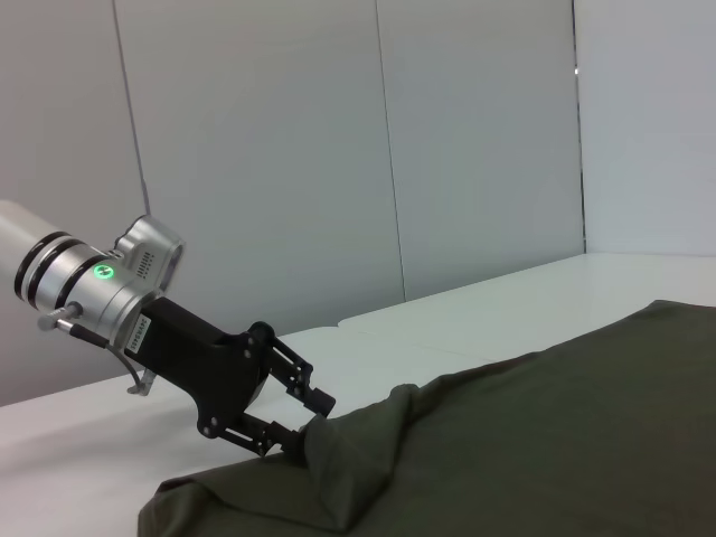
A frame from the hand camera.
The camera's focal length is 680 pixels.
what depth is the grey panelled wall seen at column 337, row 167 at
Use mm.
1082 millimeters
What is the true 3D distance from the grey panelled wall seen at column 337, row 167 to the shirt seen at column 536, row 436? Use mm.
673 millimeters
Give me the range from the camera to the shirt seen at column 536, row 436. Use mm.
497 millimeters
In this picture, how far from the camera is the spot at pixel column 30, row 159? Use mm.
870 millimeters
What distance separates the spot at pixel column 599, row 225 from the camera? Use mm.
1295 millimeters
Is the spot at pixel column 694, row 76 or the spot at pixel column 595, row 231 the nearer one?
the spot at pixel column 694, row 76
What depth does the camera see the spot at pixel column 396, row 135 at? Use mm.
1129 millimeters
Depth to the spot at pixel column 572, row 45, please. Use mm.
1263 millimeters
